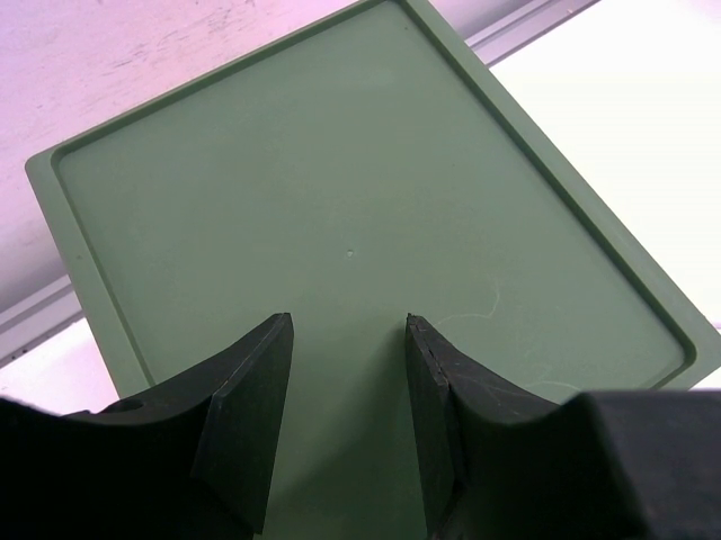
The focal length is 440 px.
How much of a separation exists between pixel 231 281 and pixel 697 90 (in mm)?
510

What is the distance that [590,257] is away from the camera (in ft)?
0.517

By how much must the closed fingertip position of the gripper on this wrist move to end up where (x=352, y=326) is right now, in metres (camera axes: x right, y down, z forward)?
(0.002, 0.001, 0.002)

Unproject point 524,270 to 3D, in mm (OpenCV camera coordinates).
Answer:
(57, 0, 156)

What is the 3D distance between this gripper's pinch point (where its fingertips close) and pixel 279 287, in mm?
27

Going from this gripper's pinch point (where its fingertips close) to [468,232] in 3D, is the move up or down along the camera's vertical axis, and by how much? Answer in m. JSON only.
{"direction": "up", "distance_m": 0.032}

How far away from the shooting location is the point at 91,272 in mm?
155

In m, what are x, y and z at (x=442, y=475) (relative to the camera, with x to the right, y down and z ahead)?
(0.015, 0.039, 0.083)

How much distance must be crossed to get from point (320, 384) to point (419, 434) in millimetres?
40

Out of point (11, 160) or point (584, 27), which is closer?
point (11, 160)

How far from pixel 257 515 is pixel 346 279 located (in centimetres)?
7.8

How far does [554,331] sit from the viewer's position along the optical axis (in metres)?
0.150

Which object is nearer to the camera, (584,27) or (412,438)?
(412,438)

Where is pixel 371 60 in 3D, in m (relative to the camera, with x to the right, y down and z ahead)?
(0.003, -0.088, 0.183)

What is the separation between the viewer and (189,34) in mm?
317

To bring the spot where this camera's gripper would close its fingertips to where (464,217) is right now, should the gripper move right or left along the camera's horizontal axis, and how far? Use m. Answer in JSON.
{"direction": "right", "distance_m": 0.044}

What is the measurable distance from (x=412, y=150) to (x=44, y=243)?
1.177ft

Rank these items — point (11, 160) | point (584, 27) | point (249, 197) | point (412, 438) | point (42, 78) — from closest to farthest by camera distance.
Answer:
point (412, 438) < point (249, 197) < point (42, 78) < point (11, 160) < point (584, 27)

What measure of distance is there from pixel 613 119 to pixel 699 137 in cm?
8.1

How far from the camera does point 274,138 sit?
0.172 m

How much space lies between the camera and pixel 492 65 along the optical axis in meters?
0.454

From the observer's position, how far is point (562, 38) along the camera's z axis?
18.20 inches

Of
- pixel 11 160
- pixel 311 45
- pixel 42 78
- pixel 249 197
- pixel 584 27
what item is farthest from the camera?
pixel 584 27

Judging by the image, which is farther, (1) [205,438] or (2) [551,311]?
(2) [551,311]

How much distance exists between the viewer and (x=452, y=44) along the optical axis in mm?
183

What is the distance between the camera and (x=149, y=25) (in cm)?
29.5

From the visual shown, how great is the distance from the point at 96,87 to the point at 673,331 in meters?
0.364
